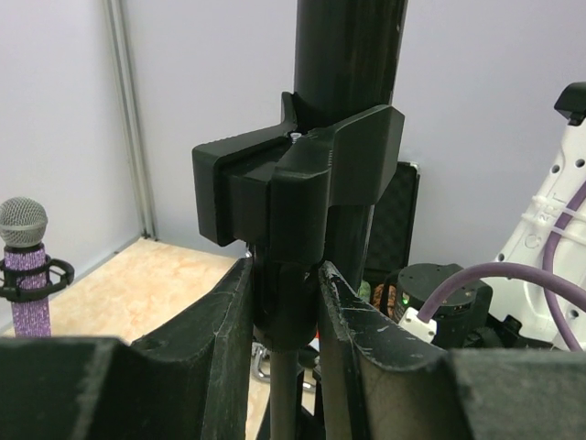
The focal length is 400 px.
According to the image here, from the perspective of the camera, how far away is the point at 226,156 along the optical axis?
4.03 inches

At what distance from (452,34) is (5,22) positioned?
67.3 cm

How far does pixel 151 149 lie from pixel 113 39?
8.99 inches

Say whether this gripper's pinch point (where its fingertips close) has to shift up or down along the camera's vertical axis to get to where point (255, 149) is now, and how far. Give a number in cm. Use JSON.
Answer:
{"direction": "up", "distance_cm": 3.9}

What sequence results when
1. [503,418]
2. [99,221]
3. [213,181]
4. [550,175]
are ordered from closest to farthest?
1. [503,418]
2. [213,181]
3. [550,175]
4. [99,221]

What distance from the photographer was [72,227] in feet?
2.49

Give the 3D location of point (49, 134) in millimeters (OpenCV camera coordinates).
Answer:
(-427, -150, 679)

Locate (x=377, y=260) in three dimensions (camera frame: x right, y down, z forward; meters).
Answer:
(0.153, 0.074, 0.723)

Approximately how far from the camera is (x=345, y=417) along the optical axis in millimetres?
73

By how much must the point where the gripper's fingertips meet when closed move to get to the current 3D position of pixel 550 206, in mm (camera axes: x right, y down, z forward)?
(213, -30, 175)

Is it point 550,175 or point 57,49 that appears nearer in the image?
point 550,175

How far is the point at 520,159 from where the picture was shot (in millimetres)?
639

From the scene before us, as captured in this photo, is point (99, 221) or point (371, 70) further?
point (99, 221)

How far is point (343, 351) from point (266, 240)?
1.55 inches

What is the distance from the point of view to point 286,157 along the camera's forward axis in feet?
0.34

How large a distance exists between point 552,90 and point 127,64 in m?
0.76

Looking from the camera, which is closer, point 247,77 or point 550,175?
point 550,175

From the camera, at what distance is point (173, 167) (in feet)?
2.85

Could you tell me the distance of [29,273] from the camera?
444mm

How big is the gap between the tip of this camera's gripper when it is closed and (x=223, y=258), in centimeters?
70.3

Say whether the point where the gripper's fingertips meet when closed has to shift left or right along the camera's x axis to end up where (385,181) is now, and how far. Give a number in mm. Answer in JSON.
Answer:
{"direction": "right", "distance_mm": 37}

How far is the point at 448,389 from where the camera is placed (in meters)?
0.04

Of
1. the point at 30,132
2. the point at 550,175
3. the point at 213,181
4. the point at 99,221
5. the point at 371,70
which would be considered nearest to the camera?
the point at 213,181

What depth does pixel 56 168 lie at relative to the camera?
2.299 feet

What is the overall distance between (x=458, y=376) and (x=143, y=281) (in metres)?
0.78

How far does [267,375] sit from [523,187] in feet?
1.66

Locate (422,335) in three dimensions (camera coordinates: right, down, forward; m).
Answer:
(0.092, 0.082, 0.282)
